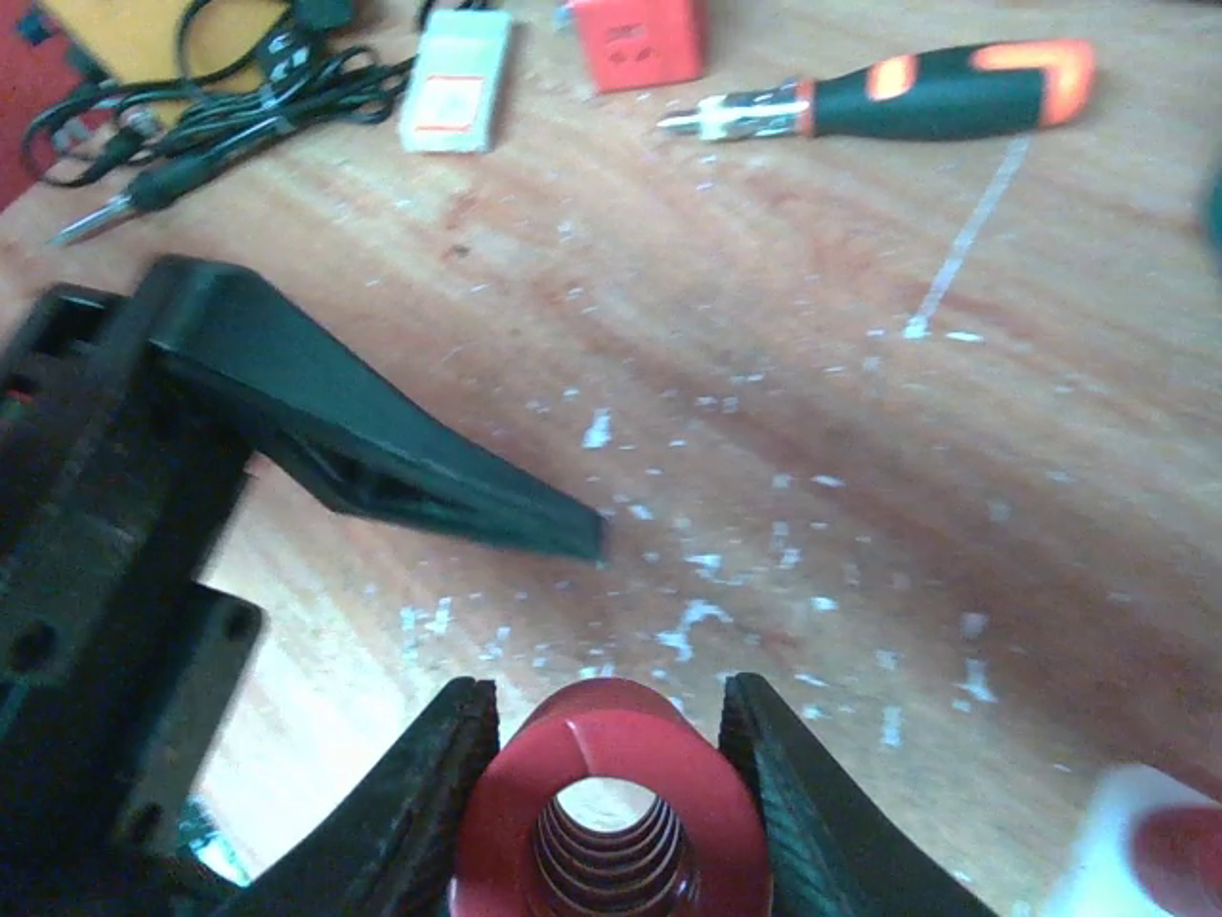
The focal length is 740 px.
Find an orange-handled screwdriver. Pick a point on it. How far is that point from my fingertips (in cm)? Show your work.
Where the fingertips would meet: pixel (611, 710), depth ≈ 9.6 cm
Orange-handled screwdriver: pixel (978, 90), depth ≈ 31.6 cm
Ahead = object depth − fingertip depth = 31.6 − 9.6 = 22.0 cm
Right of the fingertips ≈ 16.0 cm
Down from the fingertips ≈ -18.9 cm
Straight-line distance = √(ahead² + right² + down²) = √(22.0² + 16.0² + (-18.9)²) = 33.1 cm
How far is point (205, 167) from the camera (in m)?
0.46
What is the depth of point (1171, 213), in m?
0.30
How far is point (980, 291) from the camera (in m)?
0.31
